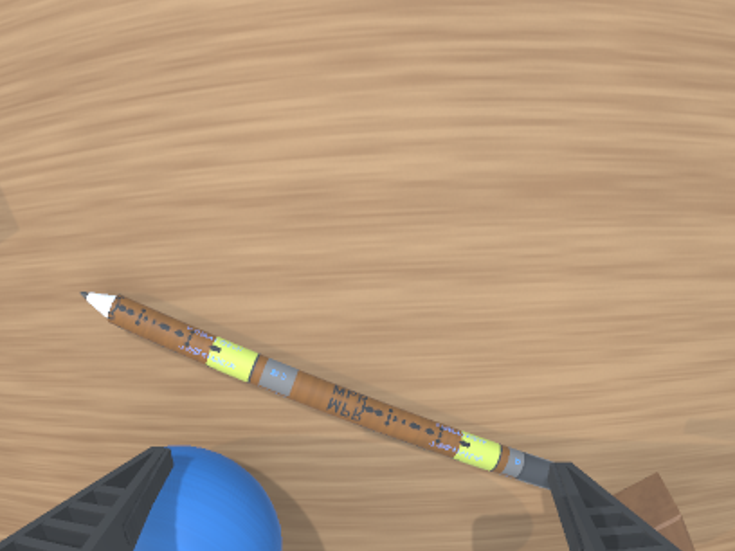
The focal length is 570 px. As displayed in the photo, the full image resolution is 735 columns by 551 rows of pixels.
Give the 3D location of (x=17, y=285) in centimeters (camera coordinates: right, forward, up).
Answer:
(-10.7, 15.1, -0.2)

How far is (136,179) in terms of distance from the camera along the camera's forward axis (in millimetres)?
138

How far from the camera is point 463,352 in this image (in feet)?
0.482

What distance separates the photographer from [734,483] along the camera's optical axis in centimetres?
15.7

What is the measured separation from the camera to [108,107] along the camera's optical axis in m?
0.132

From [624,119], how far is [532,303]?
0.172 ft

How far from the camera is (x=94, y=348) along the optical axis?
0.156 meters

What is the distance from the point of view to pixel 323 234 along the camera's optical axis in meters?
0.140

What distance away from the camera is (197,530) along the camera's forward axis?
0.121 metres

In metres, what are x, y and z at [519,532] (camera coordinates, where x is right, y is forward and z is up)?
(0.049, 0.167, -0.084)

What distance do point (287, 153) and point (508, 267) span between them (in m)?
0.061

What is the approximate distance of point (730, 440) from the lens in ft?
0.496
